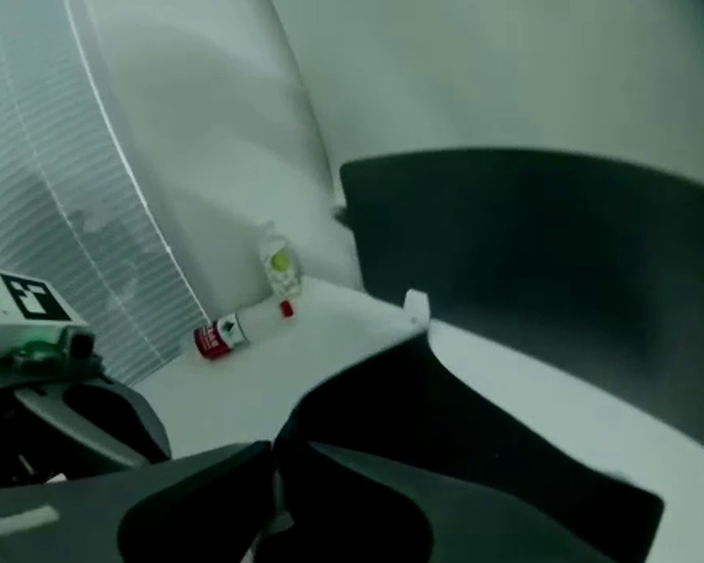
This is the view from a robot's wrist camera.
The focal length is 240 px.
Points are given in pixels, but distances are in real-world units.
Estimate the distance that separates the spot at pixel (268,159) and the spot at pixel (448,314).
The distance is about 48.4 cm.

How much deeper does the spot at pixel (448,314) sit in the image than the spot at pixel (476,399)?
9.5 cm farther.

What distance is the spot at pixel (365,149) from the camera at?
The depth is 50.2 cm.

